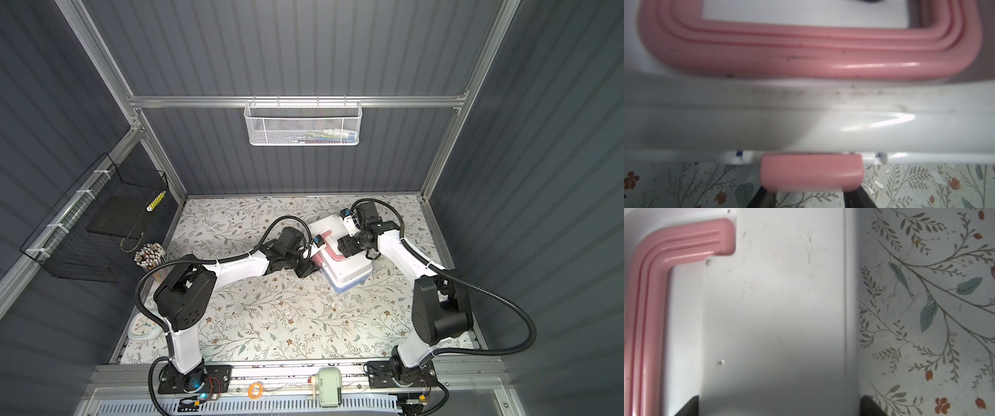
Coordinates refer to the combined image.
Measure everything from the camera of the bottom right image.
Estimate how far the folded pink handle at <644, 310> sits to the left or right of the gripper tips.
Something like 0.067 m to the left.
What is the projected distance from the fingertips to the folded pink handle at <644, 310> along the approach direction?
About 0.021 m.
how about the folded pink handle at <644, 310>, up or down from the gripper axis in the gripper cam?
Direction: up.
